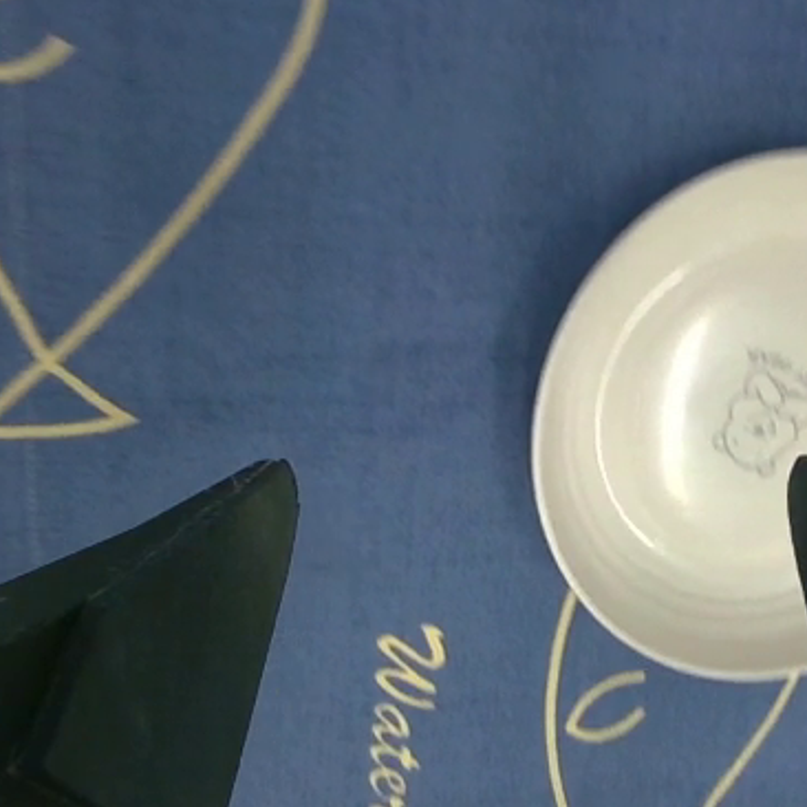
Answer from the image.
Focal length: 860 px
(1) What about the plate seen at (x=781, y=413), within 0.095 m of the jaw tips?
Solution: No
